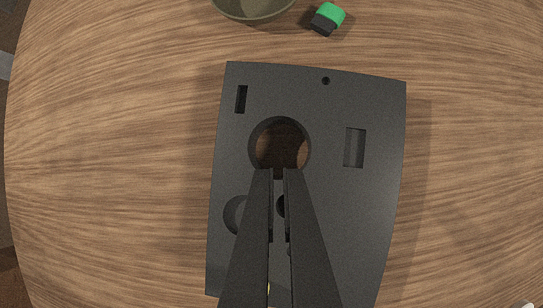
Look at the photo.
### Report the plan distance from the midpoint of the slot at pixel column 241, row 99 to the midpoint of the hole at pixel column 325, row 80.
70 millimetres.

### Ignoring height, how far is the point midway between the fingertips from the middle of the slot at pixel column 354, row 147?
57 millimetres.

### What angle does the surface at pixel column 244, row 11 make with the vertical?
90 degrees.

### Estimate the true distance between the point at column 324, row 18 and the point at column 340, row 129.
121 millimetres.

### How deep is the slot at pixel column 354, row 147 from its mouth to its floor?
6 millimetres.

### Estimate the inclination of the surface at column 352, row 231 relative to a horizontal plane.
0 degrees.

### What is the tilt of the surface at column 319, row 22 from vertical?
89 degrees.

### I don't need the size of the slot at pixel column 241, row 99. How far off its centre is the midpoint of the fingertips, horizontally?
65 millimetres.

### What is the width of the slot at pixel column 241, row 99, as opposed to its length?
8 millimetres.

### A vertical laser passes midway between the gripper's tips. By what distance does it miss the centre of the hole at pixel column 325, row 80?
77 millimetres.

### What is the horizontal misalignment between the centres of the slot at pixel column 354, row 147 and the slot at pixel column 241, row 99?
99 millimetres.

